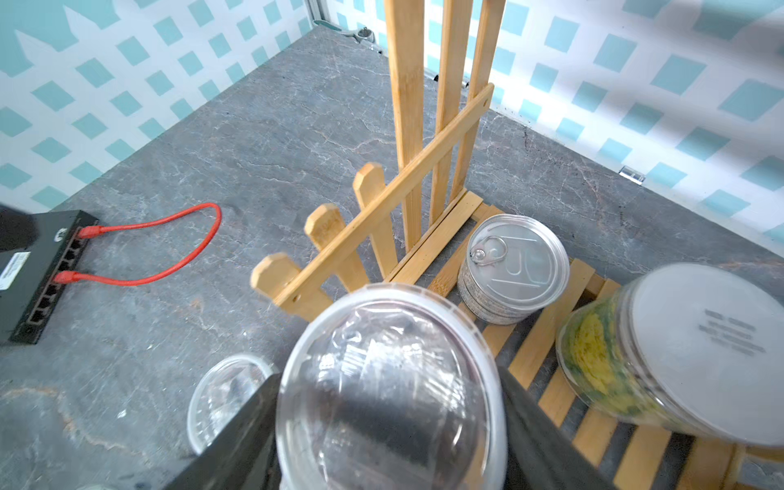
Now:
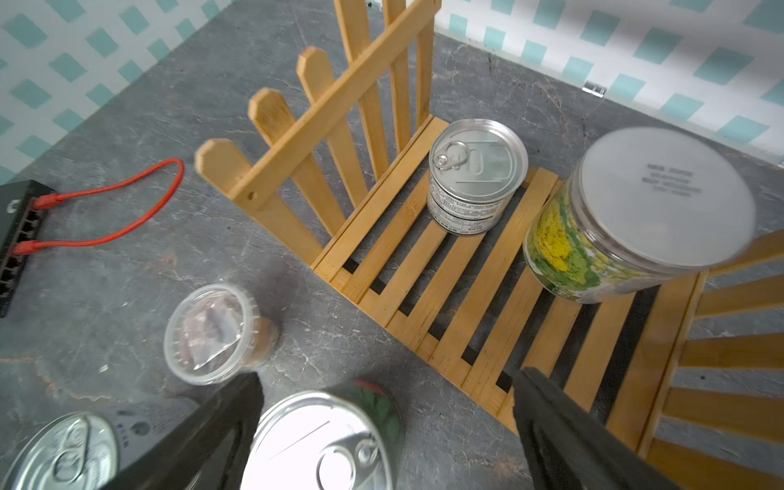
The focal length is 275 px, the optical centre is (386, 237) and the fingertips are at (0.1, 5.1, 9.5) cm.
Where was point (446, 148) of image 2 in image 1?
[484, 241]
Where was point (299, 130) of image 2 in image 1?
[348, 236]
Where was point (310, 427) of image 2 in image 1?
out of view
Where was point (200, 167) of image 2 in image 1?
[255, 282]
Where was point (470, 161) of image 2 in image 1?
[508, 259]
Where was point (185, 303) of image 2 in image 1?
[214, 371]
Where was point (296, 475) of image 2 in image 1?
out of view
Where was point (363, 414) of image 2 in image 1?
out of view
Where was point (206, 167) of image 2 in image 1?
[260, 281]
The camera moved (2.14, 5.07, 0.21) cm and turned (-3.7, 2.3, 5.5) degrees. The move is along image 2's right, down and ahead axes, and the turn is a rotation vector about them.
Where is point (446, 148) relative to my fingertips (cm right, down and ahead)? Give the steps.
Same point in image 1: (484, 241)
Lens distortion: small, but non-square pixels can throw off triangulation
Depth by eye ≈ 22.7 cm
Right of the camera ≈ 5.0 cm
Down from the camera ≈ -6.9 cm
From the fingertips = (right, down, depth) − fingertips = (5.0, -6.9, 22.7) − (0.1, 5.1, 9.5) = (4.9, -12.0, 13.2) cm
Would the fingertips close on that exact spot? no
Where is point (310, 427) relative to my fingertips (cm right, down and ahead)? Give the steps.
Same point in image 1: out of view, so can't triangulate
Depth by eye ≈ 13.3 cm
Right of the camera ≈ -3.7 cm
Down from the camera ≈ 8.6 cm
From the fingertips = (right, down, depth) − fingertips = (-3.7, 8.6, 13.3) − (0.1, 5.1, 9.5) = (-3.8, 3.5, 3.8) cm
Would the fingertips close on that exact spot? no
